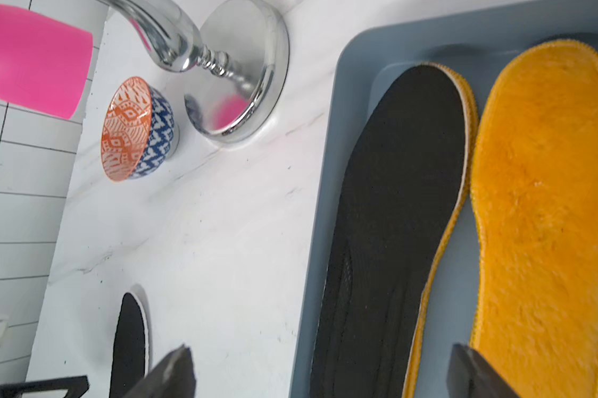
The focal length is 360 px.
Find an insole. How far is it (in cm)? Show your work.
Position in the image: (405, 176)
Edges: (331, 248), (433, 274)
Span in pixels = sqrt((433 - 331)^2 + (274 - 248)^2) = 105 px
Actual span ≈ 7.1 cm
Distance from the camera = focal length * actual span / span in pixels = 360 * 7.1 / 105 = 24.3 cm
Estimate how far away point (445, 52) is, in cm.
25.3
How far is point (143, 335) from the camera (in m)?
0.42
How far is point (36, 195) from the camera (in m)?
0.66
